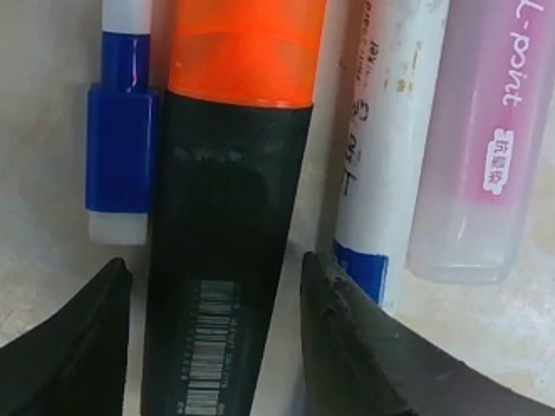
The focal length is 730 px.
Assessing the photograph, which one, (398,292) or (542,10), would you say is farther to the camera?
(398,292)

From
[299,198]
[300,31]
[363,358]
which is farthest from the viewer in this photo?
[299,198]

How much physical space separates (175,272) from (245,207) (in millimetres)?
19

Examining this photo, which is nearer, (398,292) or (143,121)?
(143,121)

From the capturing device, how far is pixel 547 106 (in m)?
0.15

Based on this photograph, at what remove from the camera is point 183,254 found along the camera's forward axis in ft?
0.45

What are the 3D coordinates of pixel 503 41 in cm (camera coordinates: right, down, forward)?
(4.1, -3.1, 13.5)

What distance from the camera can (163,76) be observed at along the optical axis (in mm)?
138

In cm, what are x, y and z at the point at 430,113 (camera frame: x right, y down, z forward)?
(2.9, -1.8, 14.0)

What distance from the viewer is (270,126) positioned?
0.13 meters

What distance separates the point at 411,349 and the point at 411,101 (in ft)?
0.18

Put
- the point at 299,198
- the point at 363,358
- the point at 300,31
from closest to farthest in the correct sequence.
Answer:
the point at 363,358 → the point at 300,31 → the point at 299,198

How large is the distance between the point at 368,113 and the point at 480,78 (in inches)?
0.85

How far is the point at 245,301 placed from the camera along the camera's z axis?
0.471ft

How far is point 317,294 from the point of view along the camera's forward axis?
0.13 m

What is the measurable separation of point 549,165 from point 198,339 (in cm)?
8.4

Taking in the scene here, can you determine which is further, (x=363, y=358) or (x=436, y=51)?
(x=436, y=51)

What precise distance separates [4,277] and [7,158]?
0.085 feet

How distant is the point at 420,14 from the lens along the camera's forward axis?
0.426ft

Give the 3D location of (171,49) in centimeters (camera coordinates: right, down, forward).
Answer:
(-2.0, -3.0, 13.7)

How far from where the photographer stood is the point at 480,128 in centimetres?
14.0

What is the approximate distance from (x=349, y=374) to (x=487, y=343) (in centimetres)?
9.3

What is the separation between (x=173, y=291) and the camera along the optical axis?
141 mm
